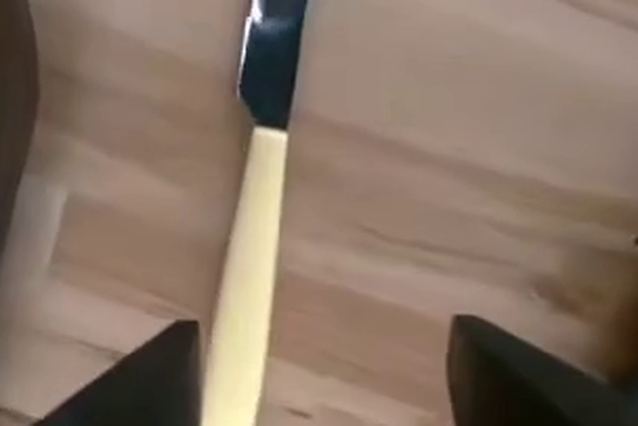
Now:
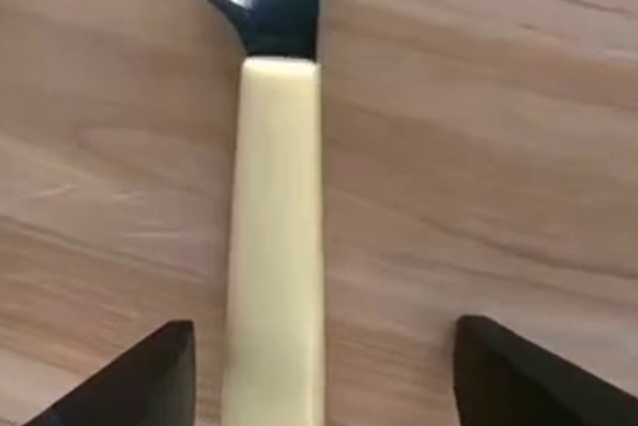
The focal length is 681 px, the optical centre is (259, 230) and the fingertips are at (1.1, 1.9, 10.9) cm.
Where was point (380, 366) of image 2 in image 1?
[304, 296]
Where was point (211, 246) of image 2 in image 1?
[215, 224]
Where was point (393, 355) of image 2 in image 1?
[310, 290]
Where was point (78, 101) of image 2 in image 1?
[156, 140]
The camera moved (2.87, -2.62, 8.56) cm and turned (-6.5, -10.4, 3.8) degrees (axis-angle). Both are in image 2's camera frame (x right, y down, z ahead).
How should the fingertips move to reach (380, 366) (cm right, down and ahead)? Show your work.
In image 1: (304, 296)
Lens distortion: small
Without the rotation = (304, 296) rotated by (6.5, 10.4, -3.8) degrees = (432, 212)
Parallax in y = 212 - 366 = -154 px
Pixels from centre = 212 - 230 = -18 px
Depth = (focal length · move down - pixels from centre · move ahead) / parallax = (681 · (-2.62) - (-18) · 8.56) / (-154) = (-1784.22 - (-154.08)) / (-154) = -1630.14 / (-154) = 10.6 cm
Right of the camera = (x - centre x) · depth / focal length = (380 - 259) · 10.6 / 681 = 1.9 cm
Down from the camera = (y - centre y) · depth / focal length = (366 - 230) · 10.6 / 681 = 2.1 cm
Offset = (right, down, depth) - fingertips = (1.9, 2.1, 10.6) - (1.1, 1.9, 10.9) = (0.8, 0.2, -0.3) cm
Would the fingertips close on that exact spot? yes
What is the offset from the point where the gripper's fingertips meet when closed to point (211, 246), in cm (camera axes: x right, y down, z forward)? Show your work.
In image 1: (215, 224)
Lens distortion: small
Without the rotation = (215, 224) rotated by (6.5, 10.4, -3.8) degrees = (336, 145)
Parallax in x = 336 - 211 = 125 px
Pixels from centre = 336 - 259 = 77 px
Depth = (focal length · move right - pixels from centre · move ahead) / parallax = (681 · 2.87 - 77 · 8.56) / 125 = (1954.47 - 659.12) / 125 = 1295.35 / 125 = 10.4 cm
Right of the camera = (x - centre x) · depth / focal length = (211 - 259) · 10.4 / 681 = -0.7 cm
Down from the camera = (y - centre y) · depth / focal length = (246 - 230) · 10.4 / 681 = 0.2 cm
Offset = (right, down, depth) - fingertips = (-0.7, 0.2, 10.4) - (1.1, 1.9, 10.9) = (-1.8, -1.7, -0.5) cm
Would the fingertips close on that exact spot? maybe
